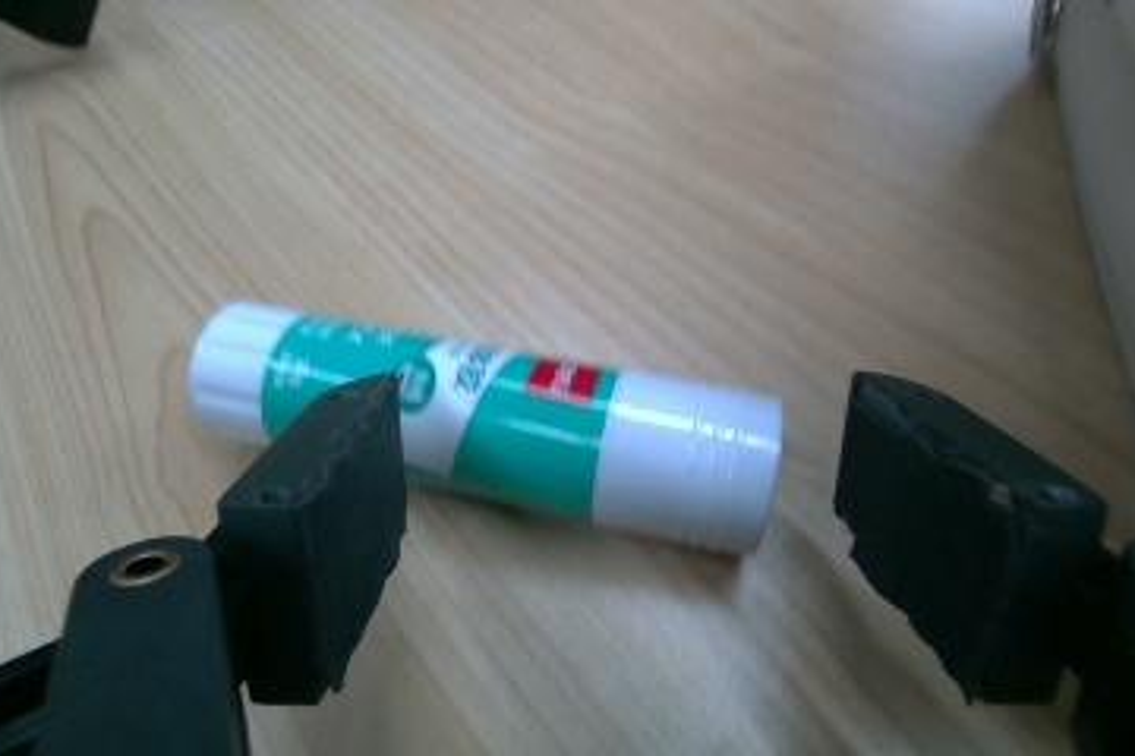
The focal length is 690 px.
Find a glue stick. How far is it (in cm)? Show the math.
Pixel: (628, 448)
Edges: (190, 362), (775, 479)
Size in the image = sqrt((775 - 190)**2 + (479 - 362)**2) = 597 px
Physical size ~ 9.6 cm
Distance from the camera = focal length * physical size / size in the image = 690 * 9.6 / 597 = 11.1 cm
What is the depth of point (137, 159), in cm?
18.7
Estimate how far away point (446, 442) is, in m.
0.107
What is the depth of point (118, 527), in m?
0.123
